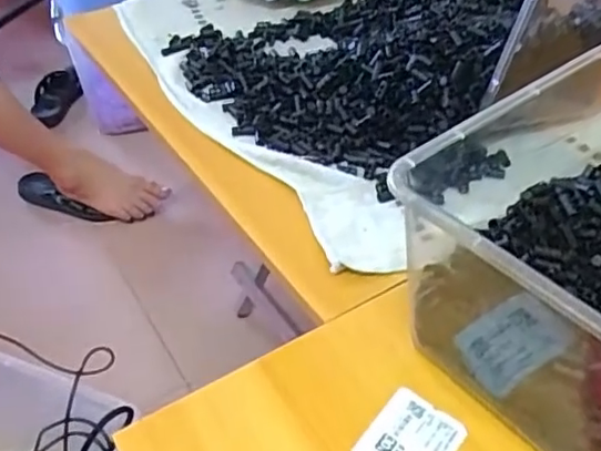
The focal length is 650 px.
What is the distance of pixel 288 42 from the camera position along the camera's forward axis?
77.2 centimetres

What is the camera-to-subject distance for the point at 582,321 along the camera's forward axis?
295 millimetres

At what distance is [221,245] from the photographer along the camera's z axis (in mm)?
1113

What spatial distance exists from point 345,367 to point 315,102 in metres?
0.29

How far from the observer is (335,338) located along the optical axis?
46.5 cm

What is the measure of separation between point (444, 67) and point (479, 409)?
12.58 inches

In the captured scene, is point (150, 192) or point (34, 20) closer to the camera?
point (150, 192)

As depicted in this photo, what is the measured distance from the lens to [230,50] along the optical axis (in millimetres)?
736

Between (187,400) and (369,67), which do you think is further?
(369,67)

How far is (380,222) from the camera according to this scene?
0.55 m

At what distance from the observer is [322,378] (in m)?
0.44

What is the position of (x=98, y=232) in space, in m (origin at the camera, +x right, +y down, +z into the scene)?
(-0.404, 0.012, 1.299)

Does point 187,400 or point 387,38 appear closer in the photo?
point 187,400

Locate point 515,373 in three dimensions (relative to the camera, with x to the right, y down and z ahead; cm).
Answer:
(14.2, 9.8, 44.1)

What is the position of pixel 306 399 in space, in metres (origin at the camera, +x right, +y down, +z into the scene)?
(0.004, 0.113, 0.432)

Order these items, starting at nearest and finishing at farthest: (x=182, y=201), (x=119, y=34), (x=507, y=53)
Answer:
(x=507, y=53) → (x=119, y=34) → (x=182, y=201)

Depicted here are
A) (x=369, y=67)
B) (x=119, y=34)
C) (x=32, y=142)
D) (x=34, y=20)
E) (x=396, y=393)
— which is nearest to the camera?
(x=396, y=393)

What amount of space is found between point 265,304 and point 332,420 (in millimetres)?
651

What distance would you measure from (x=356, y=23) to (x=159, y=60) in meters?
0.24

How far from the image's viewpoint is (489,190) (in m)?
0.58

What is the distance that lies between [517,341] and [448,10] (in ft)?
1.19

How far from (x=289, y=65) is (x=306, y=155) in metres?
0.14

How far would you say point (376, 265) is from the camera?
509mm
